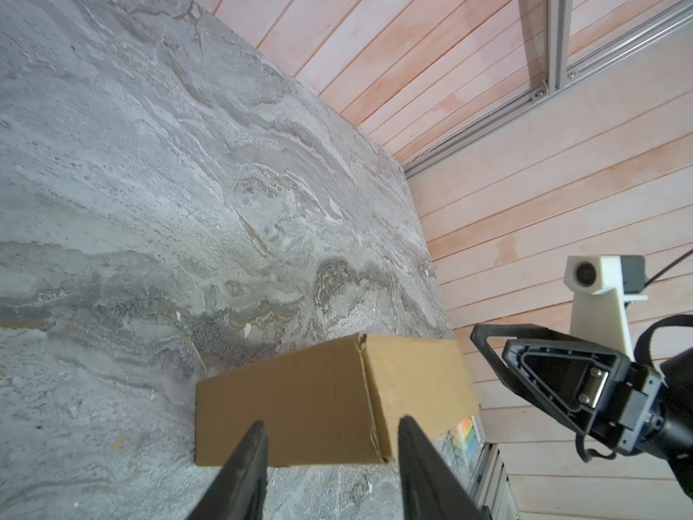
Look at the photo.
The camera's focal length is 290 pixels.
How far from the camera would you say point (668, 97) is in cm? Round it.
60
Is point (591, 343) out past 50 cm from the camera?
No
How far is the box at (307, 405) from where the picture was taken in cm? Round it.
14
